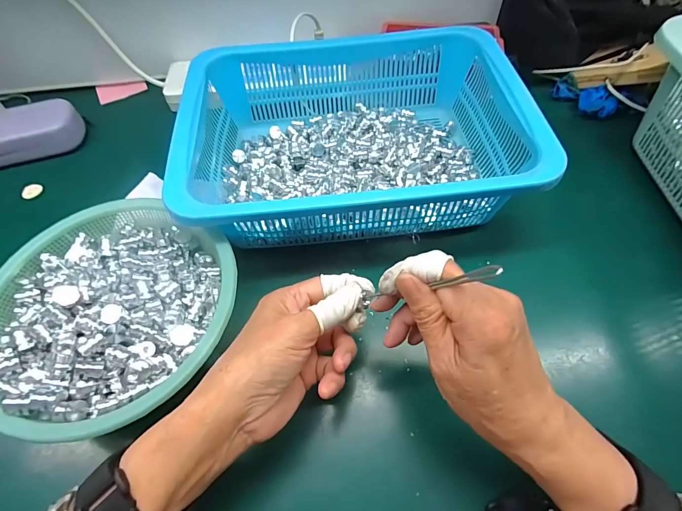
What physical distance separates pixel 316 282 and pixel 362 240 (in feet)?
0.363

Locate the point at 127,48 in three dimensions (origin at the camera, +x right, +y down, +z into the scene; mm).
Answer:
(-282, -273, 476)

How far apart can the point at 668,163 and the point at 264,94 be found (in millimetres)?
429

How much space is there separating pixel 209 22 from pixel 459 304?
0.589m

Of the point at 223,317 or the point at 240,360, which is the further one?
the point at 223,317

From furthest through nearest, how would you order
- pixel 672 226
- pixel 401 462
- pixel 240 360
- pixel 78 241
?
pixel 672 226 → pixel 78 241 → pixel 401 462 → pixel 240 360

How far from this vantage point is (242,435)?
0.200m

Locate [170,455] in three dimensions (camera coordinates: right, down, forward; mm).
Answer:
(-87, 103, 186)

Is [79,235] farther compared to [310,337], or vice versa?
[79,235]

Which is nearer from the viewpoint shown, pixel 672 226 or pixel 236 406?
pixel 236 406

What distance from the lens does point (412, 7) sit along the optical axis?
616 mm

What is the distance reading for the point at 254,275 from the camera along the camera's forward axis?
0.374 meters

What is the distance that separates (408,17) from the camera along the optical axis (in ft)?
2.052

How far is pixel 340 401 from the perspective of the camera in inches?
13.04

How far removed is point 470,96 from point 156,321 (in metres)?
0.390

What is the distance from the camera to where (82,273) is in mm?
288

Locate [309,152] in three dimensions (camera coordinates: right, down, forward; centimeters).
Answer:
(-3.5, -11.4, 40.1)

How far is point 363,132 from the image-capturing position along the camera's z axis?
1.346 ft

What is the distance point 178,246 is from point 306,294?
14.0cm

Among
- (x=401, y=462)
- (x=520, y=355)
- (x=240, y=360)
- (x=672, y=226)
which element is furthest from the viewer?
(x=672, y=226)

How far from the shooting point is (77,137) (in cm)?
45.8

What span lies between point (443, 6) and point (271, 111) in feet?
1.297

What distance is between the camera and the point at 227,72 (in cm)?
39.3
